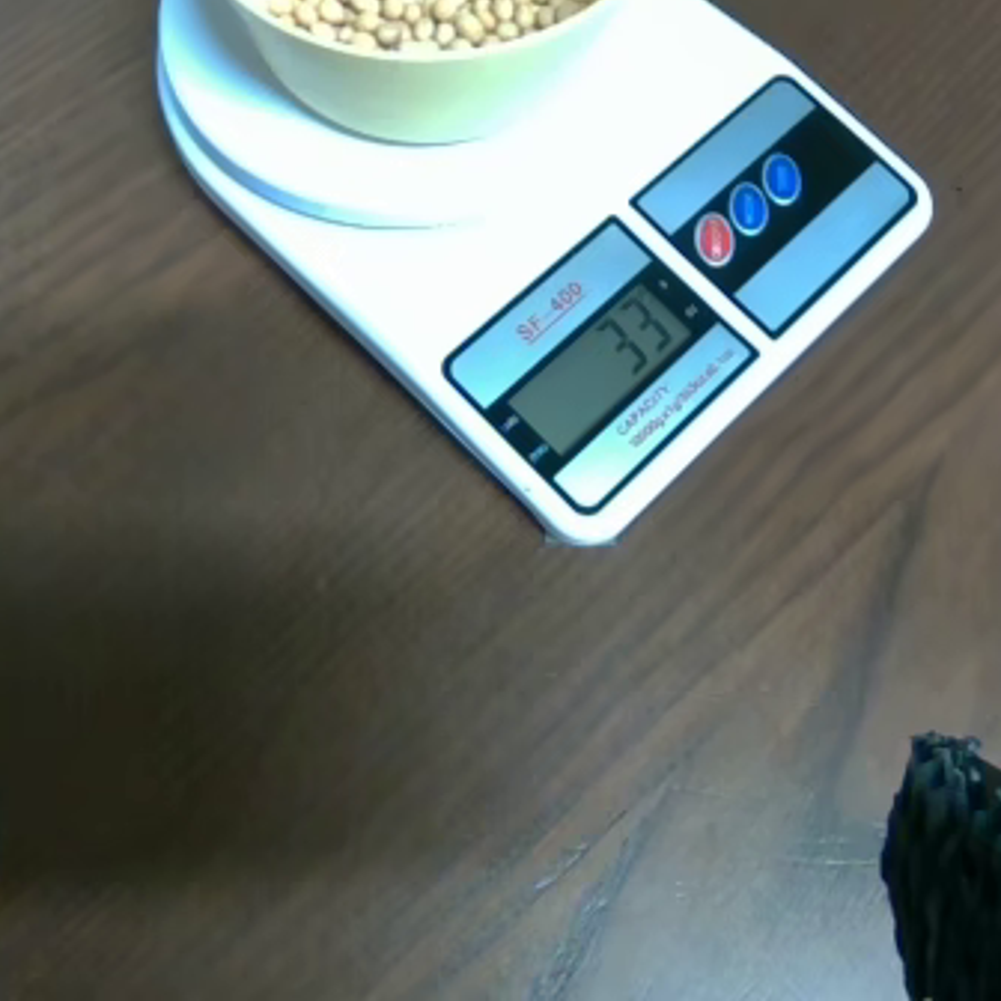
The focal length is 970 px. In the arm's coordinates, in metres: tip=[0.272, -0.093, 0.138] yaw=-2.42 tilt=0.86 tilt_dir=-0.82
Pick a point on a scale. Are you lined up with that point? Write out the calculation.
Scale: at (588, 269)
Going straight down, the gripper lands at: (457, 848)
Gap right in the picture ≈ 0.035 m
Gap up in the picture ≈ 0.143 m
Picture right, in the arm's axes = (cos(yaw), sin(yaw)) = (cos(-2.42), sin(-2.42)) = (-0.751, -0.661)
Picture up, in the arm's axes = (-sin(yaw), cos(yaw)) = (0.661, -0.751)
Move = gap right × picture right + gap up × picture up = 0.035 × (-0.751, -0.661) + 0.143 × (0.661, -0.751) = (0.068, -0.131) m
Target = tip + move = (0.272, -0.093) + (0.068, -0.131) = (0.340, -0.224) m
Length of the move = √(0.068² + (-0.131)²) = 0.148 m
Lined up (within 0.02 m)? 0.148 ≥ 0.02, so no
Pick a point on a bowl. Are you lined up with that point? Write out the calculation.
Bowl: at (433, 96)
Going straight down, the gripper lands at: (457, 848)
Gap right in the picture ≈ -0.005 m
Gap up in the picture ≈ 0.160 m
Picture right, in the arm's axes = (cos(yaw), sin(yaw)) = (cos(-2.42), sin(-2.42)) = (-0.751, -0.661)
Picture up, in the arm's axes = (-sin(yaw), cos(yaw)) = (0.661, -0.751)
Move = gap right × picture right + gap up × picture up = -0.005 × (-0.751, -0.661) + 0.160 × (0.661, -0.751) = (0.110, -0.117) m
Target = tip + move = (0.272, -0.093) + (0.110, -0.117) = (0.382, -0.210) m
Length of the move = √(0.110² + (-0.117)²) = 0.161 m
Lined up (within 0.02 m)? 0.161 ≥ 0.02, so no
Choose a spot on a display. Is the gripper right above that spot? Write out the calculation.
Display: at (633, 335)
Going straight down, the gripper lands at: (457, 848)
Gap right in the picture ≈ 0.047 m
Gap up in the picture ≈ 0.126 m
Picture right, in the arm's axes = (cos(yaw), sin(yaw)) = (cos(-2.42), sin(-2.42)) = (-0.751, -0.661)
Picture up, in the arm's axes = (-sin(yaw), cos(yaw)) = (0.661, -0.751)
Move = gap right × picture right + gap up × picture up = 0.047 × (-0.751, -0.661) + 0.126 × (0.661, -0.751) = (0.048, -0.126) m
Target = tip + move = (0.272, -0.093) + (0.048, -0.126) = (0.320, -0.219) m
Length of the move = √(0.048² + (-0.126)²) = 0.135 m
Lined up (within 0.02 m)? 0.135 ≥ 0.02, so no
